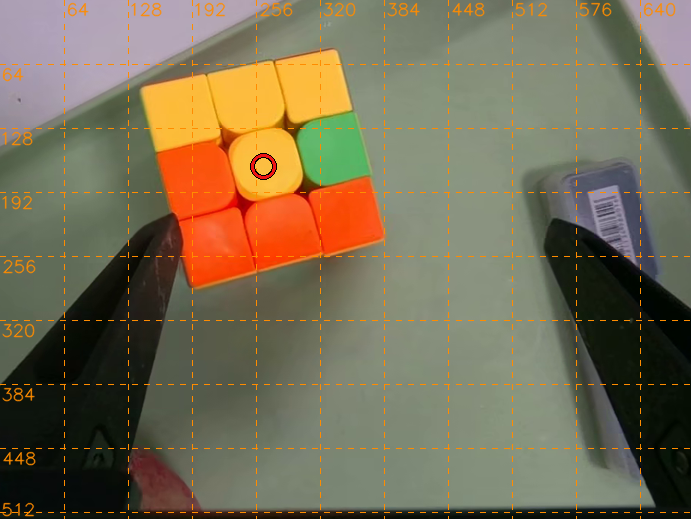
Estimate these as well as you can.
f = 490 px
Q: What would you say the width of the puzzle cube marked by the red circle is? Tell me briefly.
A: roughly 5.6 centimetres
